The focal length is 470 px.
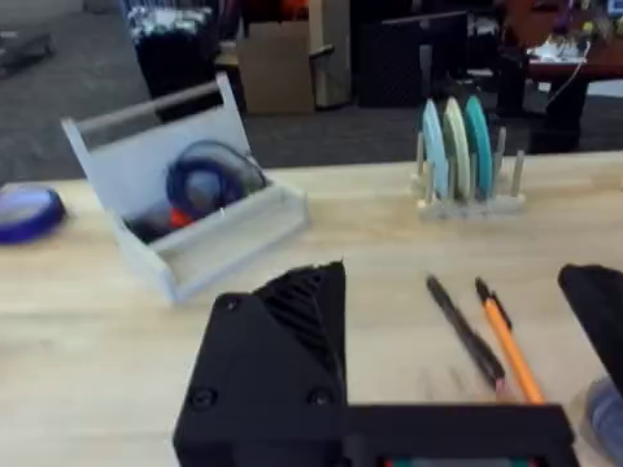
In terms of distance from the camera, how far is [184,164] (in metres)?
0.544

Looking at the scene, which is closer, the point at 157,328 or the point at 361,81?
the point at 157,328

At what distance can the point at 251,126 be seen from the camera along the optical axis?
10.111 feet

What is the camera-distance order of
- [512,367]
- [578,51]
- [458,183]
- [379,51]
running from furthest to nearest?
1. [379,51]
2. [578,51]
3. [458,183]
4. [512,367]

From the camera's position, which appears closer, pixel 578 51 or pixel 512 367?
pixel 512 367

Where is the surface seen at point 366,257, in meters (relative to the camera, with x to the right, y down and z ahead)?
(0.060, 0.026, 0.506)

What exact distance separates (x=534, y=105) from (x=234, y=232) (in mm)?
2730

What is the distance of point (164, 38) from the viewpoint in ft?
9.534

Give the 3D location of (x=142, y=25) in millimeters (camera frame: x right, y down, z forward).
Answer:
(-1008, -1248, 2931)

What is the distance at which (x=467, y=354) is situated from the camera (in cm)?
38.7

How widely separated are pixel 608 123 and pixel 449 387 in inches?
110.86

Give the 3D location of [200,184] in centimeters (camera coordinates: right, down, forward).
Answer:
(-13.0, -5.7, 56.9)

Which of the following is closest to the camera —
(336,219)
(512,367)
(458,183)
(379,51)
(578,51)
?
(512,367)

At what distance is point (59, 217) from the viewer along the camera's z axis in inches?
24.57

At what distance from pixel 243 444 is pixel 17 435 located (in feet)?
1.197

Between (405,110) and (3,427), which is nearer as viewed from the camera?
(3,427)

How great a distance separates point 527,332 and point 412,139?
8.068ft

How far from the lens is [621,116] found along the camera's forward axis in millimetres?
2641

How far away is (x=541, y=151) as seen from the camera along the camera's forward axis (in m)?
1.481

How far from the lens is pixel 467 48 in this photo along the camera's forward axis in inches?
123.64

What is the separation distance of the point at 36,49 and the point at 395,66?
12.168 feet

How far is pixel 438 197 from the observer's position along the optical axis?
54.6 centimetres

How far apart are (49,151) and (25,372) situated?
3002mm
